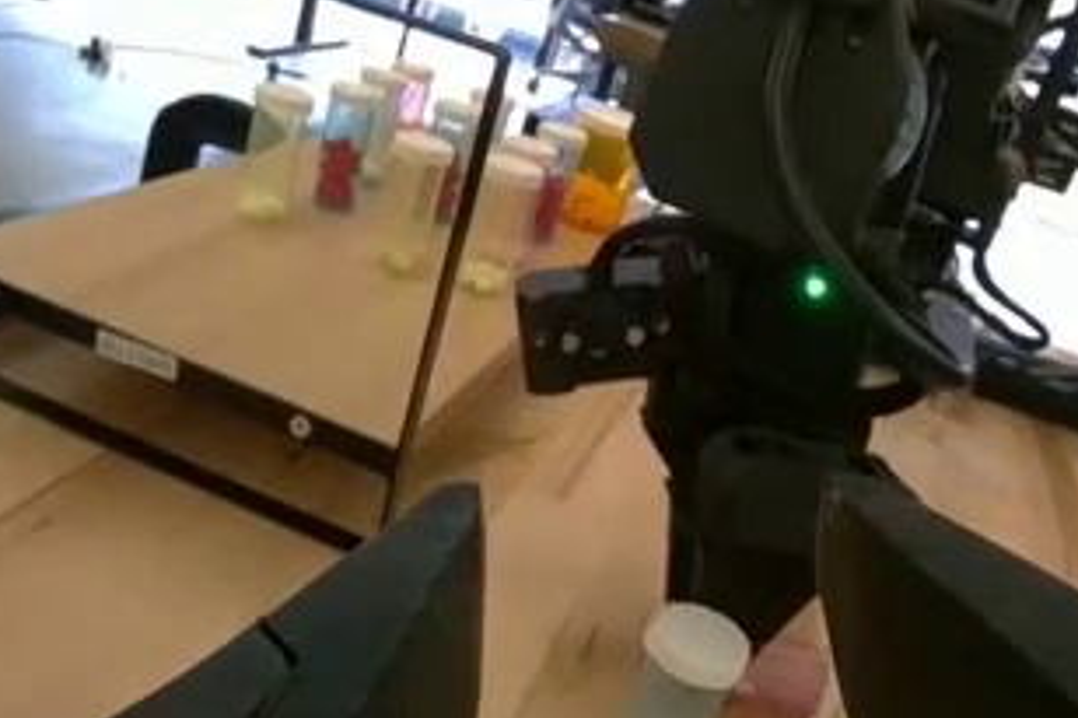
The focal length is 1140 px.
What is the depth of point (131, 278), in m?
0.444
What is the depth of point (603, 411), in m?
0.559
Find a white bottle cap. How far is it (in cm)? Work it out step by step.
Location: (694, 642)
Edges: (662, 612), (734, 683)
Size in the image = sqrt((734 - 662)^2 + (683 - 612)^2) = 101 px
Real size ≈ 2.7 cm
Distance from the camera = focal length * real size / size in the image = 1140 * 2.7 / 101 = 30.5 cm
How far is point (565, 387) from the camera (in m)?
0.339
